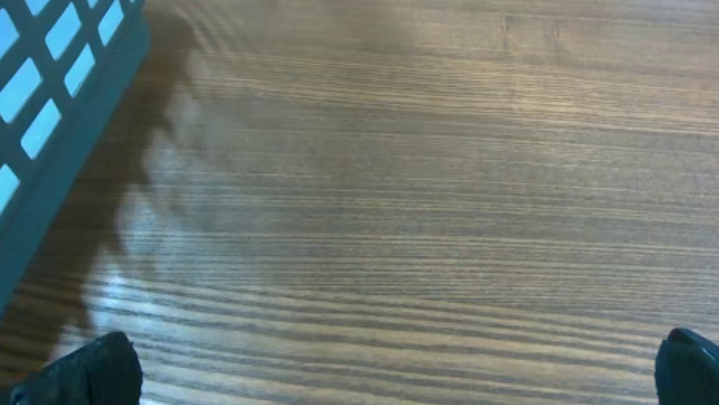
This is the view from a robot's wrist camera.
**Question:** Distance of the point at (651,104) from the lens?
**Answer:** Around 30.3 cm.

**Question:** Find the distance between the point at (160,69) and the camera.
**Answer:** Around 31.8 cm.

**Question:** Which is farther away in this picture, the point at (566,115) or the point at (718,401)?
**Answer:** It's the point at (566,115).

**Question:** Give me the range from the camera to the point at (395,168).
**Answer:** Depth: 27.7 cm.

**Question:** Give me the depth of the point at (318,11).
**Answer:** Its depth is about 35.1 cm.

**Question:** What is the depth value of the point at (642,95)?
**Answer:** 30.8 cm, roughly.

